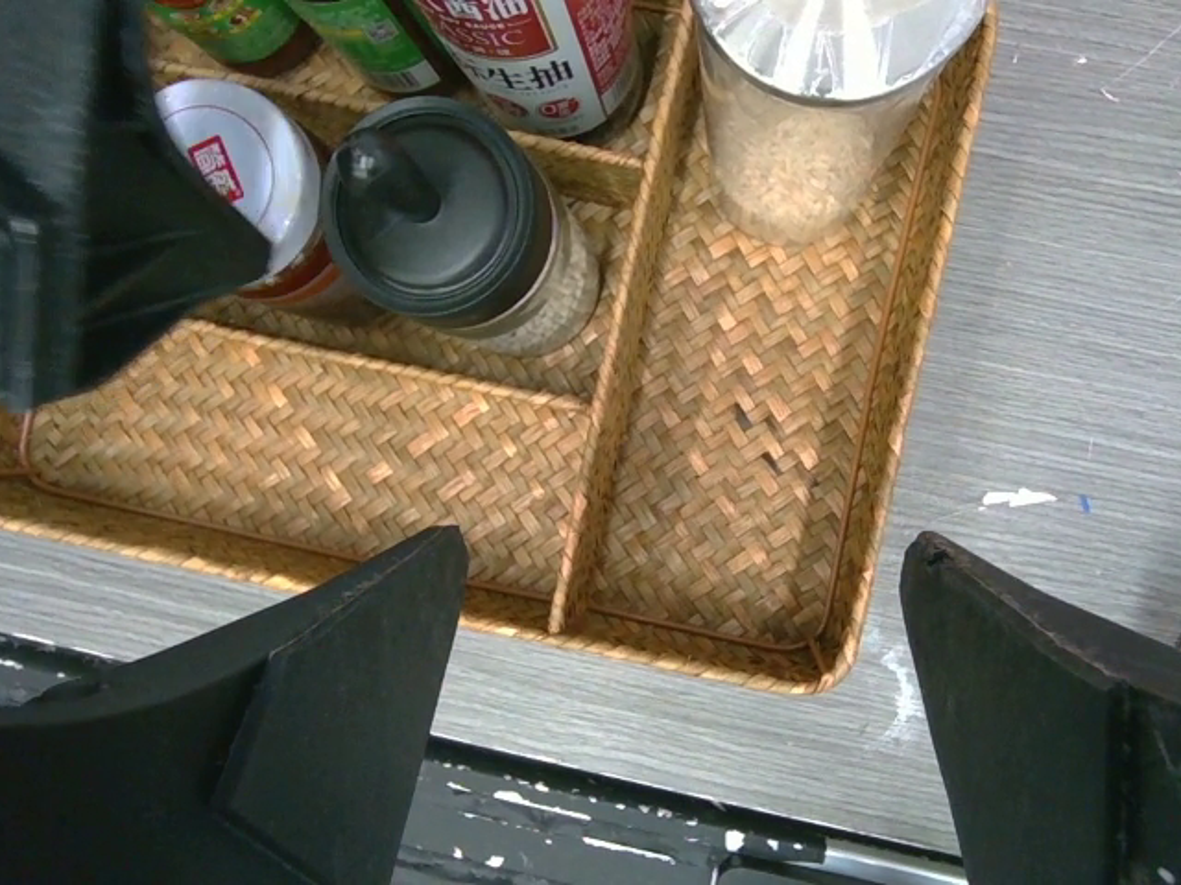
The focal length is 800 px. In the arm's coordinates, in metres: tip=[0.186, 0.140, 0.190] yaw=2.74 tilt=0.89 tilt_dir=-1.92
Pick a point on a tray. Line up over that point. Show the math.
Tray: at (654, 469)
Spot straight below the gripper: (709, 501)
Offset right in the picture ~ -0.022 m
Offset up in the picture ~ 0.013 m
Picture right, in the arm's axes = (cos(yaw), sin(yaw)) = (cos(2.74), sin(2.74)) = (-0.920, 0.391)
Picture up, in the arm's axes = (-sin(yaw), cos(yaw)) = (-0.391, -0.920)
Move = offset right * picture right + offset up * picture up = -0.022 * (-0.920, 0.391) + 0.013 * (-0.391, -0.920) = (0.015, -0.021) m
Target = tip + move = (0.186, 0.140) + (0.015, -0.021) = (0.201, 0.119) m
Length of the move = sqrt(0.015**2 + (-0.021)**2) = 0.026 m
Lined up before moving (within 0.02 m)? 0.026 >= 0.02, so no
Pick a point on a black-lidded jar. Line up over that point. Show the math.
Black-lidded jar: at (454, 231)
Spot straight below the gripper: (709, 501)
Offset right in the picture ~ -0.065 m
Offset up in the picture ~ 0.080 m
Picture right, in the arm's axes = (cos(yaw), sin(yaw)) = (cos(2.74), sin(2.74)) = (-0.920, 0.391)
Picture up, in the arm's axes = (-sin(yaw), cos(yaw)) = (-0.391, -0.920)
Move = offset right * picture right + offset up * picture up = -0.065 * (-0.920, 0.391) + 0.080 * (-0.391, -0.920) = (0.029, -0.099) m
Target = tip + move = (0.186, 0.140) + (0.029, -0.099) = (0.215, 0.041) m
Length of the move = sqrt(0.029**2 + (-0.099)**2) = 0.103 m
Lined up before moving (within 0.02 m)? 0.103 >= 0.02, so no
